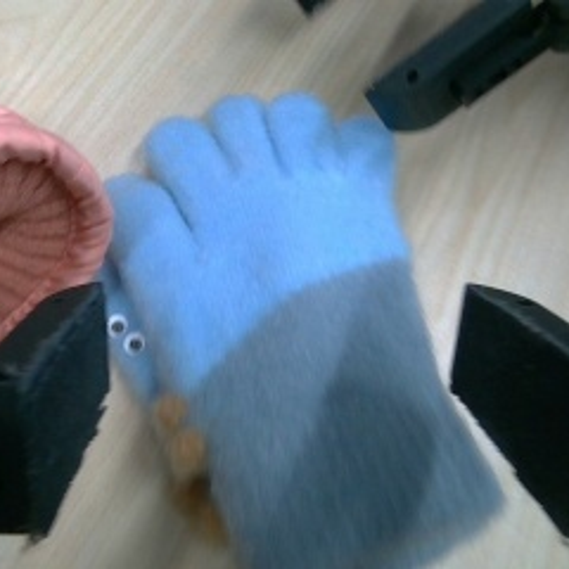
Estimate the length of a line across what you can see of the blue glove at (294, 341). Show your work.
Actual span ≈ 7.4 cm
Edges: (133, 391), (418, 303)
Apparent span = sqrt((418 - 133)^2 + (391 - 303)^2) = 298 px
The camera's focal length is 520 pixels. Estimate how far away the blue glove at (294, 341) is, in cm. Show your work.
Depth = focal length * actual span / apparent span = 520 * 7.4 / 298 = 12.9 cm
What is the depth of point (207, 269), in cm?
13.0
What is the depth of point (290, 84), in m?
0.186
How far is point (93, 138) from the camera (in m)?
0.164
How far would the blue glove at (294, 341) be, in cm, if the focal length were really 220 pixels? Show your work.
Depth = focal length * actual span / apparent span = 220 * 7.4 / 298 = 5.5 cm
